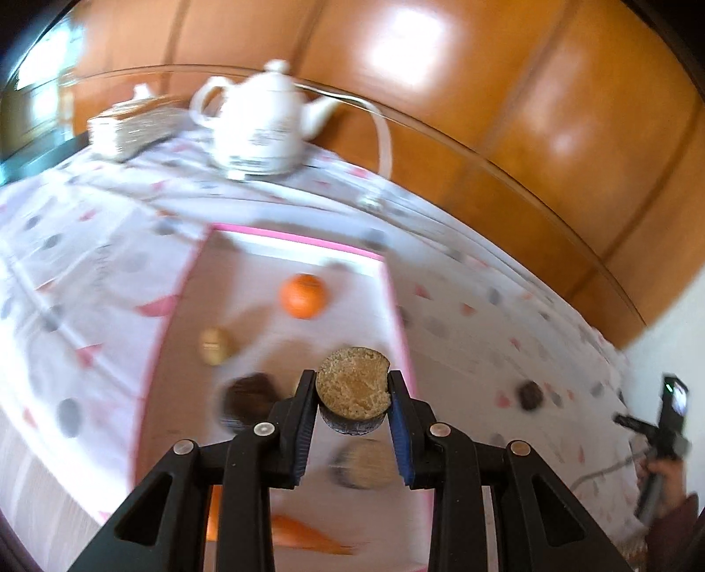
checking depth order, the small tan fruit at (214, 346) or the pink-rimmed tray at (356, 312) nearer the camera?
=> small tan fruit
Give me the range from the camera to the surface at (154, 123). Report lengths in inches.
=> 13
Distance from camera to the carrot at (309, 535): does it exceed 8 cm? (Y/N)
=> Y
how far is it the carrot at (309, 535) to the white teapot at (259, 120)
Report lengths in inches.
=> 18
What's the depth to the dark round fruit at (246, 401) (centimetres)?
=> 15
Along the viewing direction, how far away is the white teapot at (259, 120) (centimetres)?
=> 30
